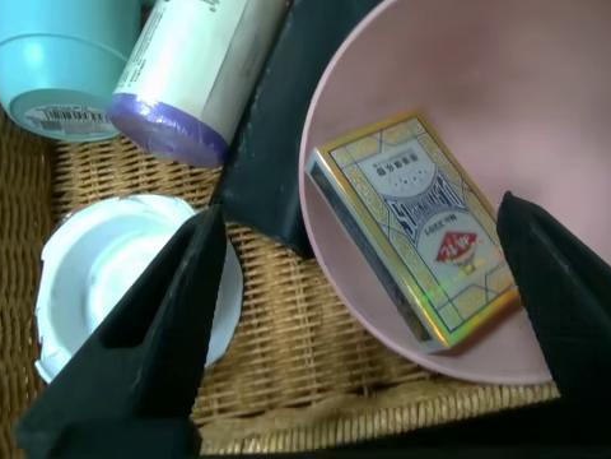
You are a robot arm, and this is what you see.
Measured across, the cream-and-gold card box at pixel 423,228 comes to 5.7 cm.
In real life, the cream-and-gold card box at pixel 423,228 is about 9.3 cm long.
